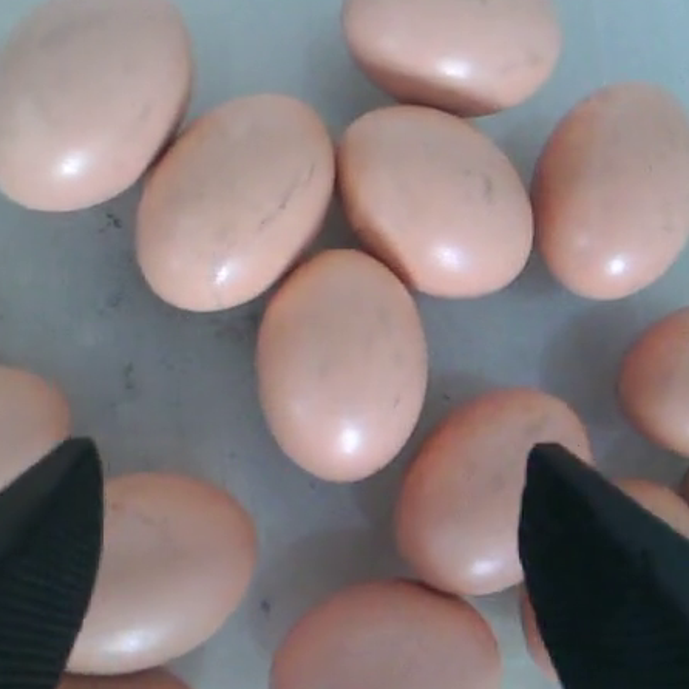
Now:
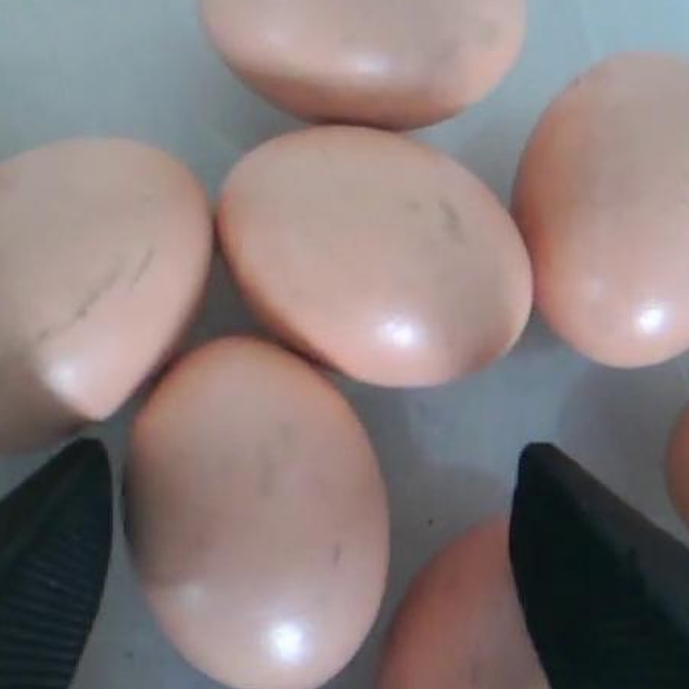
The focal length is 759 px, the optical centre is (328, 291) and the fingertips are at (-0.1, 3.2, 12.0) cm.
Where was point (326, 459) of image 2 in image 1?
[398, 332]
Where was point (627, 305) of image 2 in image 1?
[602, 252]
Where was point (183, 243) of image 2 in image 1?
[321, 175]
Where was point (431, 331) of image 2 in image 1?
[468, 260]
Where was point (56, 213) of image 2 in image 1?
[253, 143]
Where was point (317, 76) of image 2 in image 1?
[418, 73]
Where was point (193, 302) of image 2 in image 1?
[321, 219]
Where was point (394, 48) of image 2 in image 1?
[473, 61]
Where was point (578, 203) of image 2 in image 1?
[577, 181]
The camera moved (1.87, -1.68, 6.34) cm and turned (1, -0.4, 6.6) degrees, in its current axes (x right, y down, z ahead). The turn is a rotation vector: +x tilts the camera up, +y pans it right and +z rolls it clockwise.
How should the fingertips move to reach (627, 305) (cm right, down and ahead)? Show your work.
In image 1: (602, 252)
Lens distortion: small
Without the rotation = (602, 252) rotated by (-1, 0.4, -6.6) degrees = (602, 234)
Parallax in y = 234 − 305 = -71 px
Pixels from centre = 234 − 291 = -57 px
Depth = (focal length × move down − pixels from centre × move ahead) ÷ parallax = (759 × (-1.68) − (-57) × 6.34) ÷ (-71) = (-1275.12 − (-361.38)) ÷ (-71) = -913.74 ÷ (-71) = 12.9 cm
Right of the camera = (x − centre x) × depth ÷ focal length = (627 − 328) × 12.9 ÷ 759 = 5.1 cm
Down from the camera = (y − centre y) × depth ÷ focal length = (305 − 291) × 12.9 ÷ 759 = 0.2 cm
From the fingertips = (right, down, depth) − fingertips = (5.1, 0.2, 12.9) − (-0.1, 3.2, 12.0) = (5.2, -3.0, 0.9) cm
Is that point where the fingertips would close? no
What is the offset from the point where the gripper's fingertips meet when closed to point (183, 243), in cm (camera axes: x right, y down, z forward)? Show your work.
In image 1: (321, 175)
Lens distortion: small
Without the rotation = (321, 175) rotated by (-1, 0.4, -6.6) degrees = (314, 190)
Parallax in x = 314 − 183 = 131 px
Pixels from centre = 314 − 328 = -14 px
Depth = (focal length × move right − pixels from centre × move ahead) ÷ parallax = (759 × 1.87 − (-14) × 6.34) ÷ 131 = (1419.33 − (-88.76)) ÷ 131 = 1508.09 ÷ 131 = 11.5 cm
Right of the camera = (x − centre x) × depth ÷ focal length = (183 − 328) × 11.5 ÷ 759 = -2.2 cm
Down from the camera = (y − centre y) × depth ÷ focal length = (243 − 291) × 11.5 ÷ 759 = -0.7 cm
From the fingertips = (right, down, depth) − fingertips = (-2.2, -0.7, 11.5) − (-0.1, 3.2, 12.0) = (-2.1, -3.9, -0.5) cm
Is that point where the fingertips would close? no
